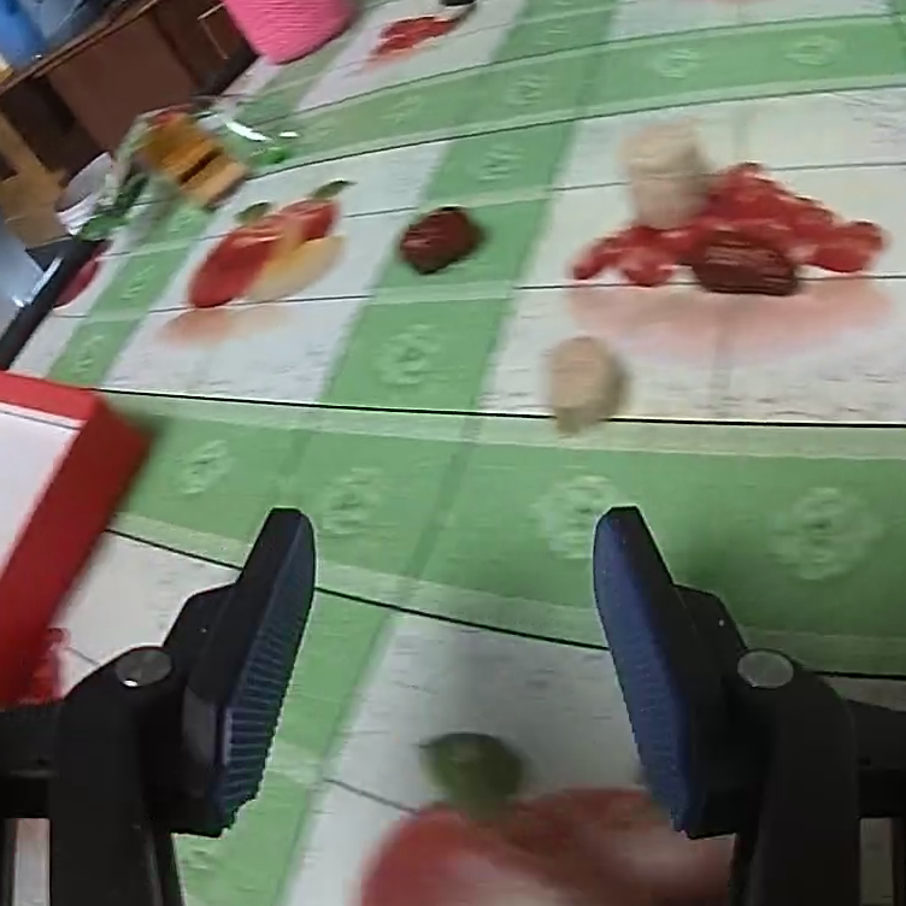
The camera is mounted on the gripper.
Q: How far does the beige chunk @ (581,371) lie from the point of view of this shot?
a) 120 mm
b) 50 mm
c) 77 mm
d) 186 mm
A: d
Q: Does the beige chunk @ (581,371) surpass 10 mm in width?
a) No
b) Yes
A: b
